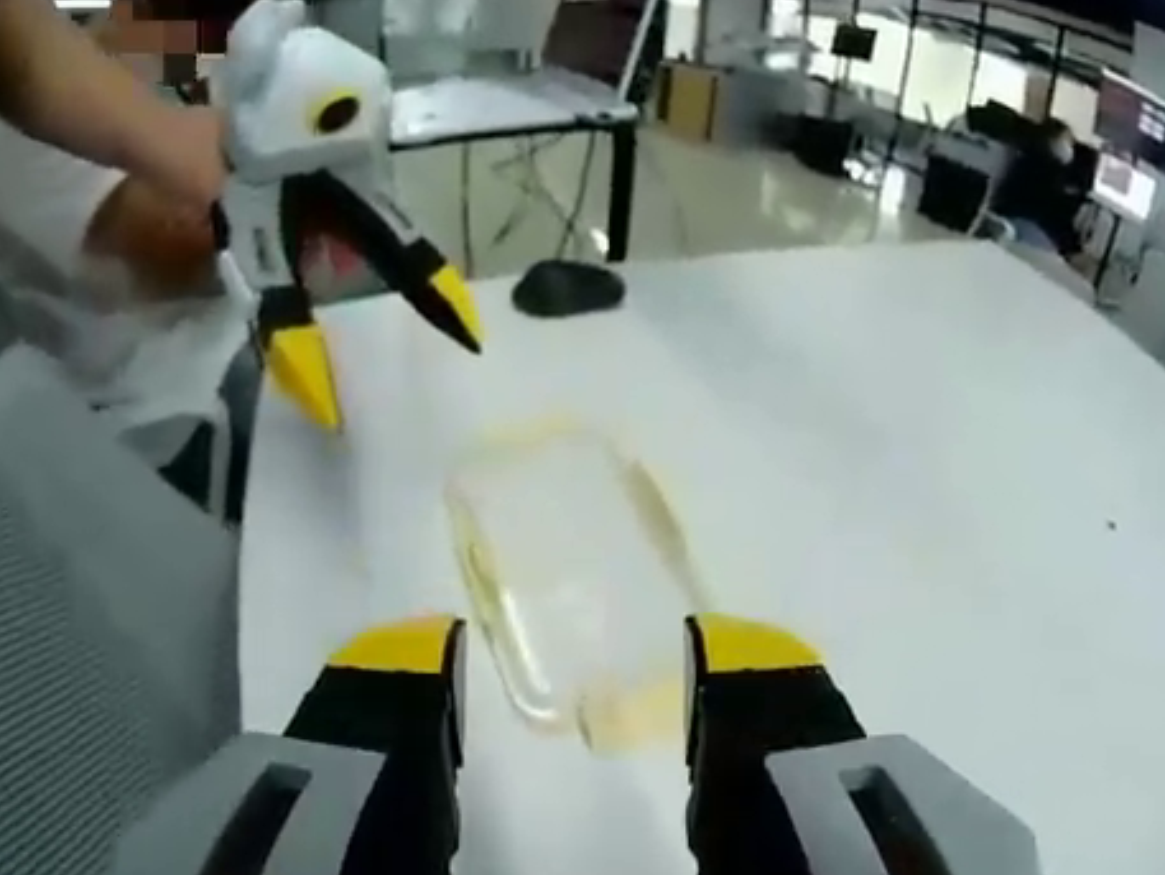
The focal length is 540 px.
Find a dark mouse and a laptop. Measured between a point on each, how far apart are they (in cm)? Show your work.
Dark mouse: pixel (557, 289), depth ≈ 46.5 cm
Laptop: pixel (574, 90), depth ≈ 62.7 cm
Offset in the image plane ≈ 28.4 cm
Depth offset = 62.7 - 46.5 = 16.2 cm
Total distance = √(offset in the image plane² + depth offset²) = √(28.4² + 16.2²) = 32.7 cm
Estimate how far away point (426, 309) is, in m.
0.278
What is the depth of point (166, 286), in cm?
55.7
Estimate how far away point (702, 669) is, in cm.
8.9
